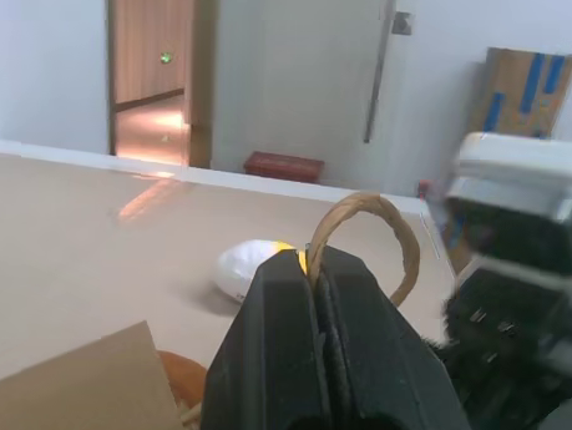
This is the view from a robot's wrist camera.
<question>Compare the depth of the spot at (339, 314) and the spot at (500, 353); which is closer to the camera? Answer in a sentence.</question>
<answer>Out of the spot at (339, 314) and the spot at (500, 353), closest to the camera is the spot at (339, 314).</answer>
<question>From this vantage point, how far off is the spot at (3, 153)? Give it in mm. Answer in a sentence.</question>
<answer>Looking through the camera, the spot at (3, 153) is about 801 mm away.</answer>
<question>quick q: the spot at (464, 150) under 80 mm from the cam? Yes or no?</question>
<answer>no</answer>
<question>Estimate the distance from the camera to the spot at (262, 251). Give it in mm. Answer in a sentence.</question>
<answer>Relative to the camera, the spot at (262, 251) sits at a depth of 425 mm.</answer>
